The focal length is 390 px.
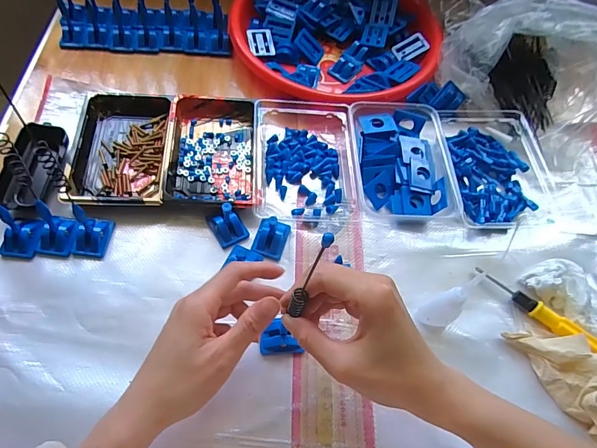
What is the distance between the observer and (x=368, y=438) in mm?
340

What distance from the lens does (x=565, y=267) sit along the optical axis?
435mm

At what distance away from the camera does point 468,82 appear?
1.826ft

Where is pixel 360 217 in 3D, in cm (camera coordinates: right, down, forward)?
(7.0, -0.7, 45.3)

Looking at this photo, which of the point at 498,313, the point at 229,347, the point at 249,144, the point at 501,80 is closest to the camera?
the point at 229,347

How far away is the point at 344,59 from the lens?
1.886 feet

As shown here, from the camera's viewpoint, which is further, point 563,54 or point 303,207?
point 563,54

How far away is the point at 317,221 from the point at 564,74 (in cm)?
40.4

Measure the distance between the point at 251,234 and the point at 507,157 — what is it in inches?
13.30

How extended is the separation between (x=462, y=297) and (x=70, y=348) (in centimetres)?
36.2

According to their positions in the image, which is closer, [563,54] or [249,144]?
[249,144]

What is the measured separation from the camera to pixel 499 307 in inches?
16.56

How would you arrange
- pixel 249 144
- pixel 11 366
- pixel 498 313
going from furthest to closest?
pixel 249 144, pixel 498 313, pixel 11 366

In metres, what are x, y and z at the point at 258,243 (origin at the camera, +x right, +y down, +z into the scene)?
(-0.044, 0.022, 0.419)

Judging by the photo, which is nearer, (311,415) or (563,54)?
(311,415)

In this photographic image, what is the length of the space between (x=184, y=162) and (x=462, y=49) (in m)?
0.40

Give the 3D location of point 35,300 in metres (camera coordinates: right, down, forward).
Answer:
(-0.261, 0.076, 0.365)

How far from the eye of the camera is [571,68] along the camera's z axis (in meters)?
0.55

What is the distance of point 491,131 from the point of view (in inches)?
21.05

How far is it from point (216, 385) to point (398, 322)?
0.13 metres

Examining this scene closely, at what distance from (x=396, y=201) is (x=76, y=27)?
510mm

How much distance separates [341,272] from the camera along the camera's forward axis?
0.910 ft

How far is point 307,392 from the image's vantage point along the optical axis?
1.161 ft
